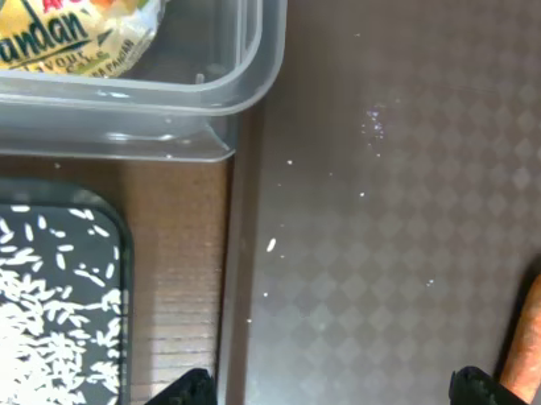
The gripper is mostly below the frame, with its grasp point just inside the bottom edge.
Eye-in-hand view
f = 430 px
Q: For this image, determine the depth of the brown serving tray located at (461,156).
A: Approximately 0.252 m.
Q: I want to know the distance between the gripper fingertips and the yellow-green wrapper located at (65,37).
A: Approximately 0.178 m.
Q: how much do we translate the arm in the plane normal to the approach direction to target the brown serving tray located at (461,156)
A: Right: 0.077 m / up: 0.004 m.
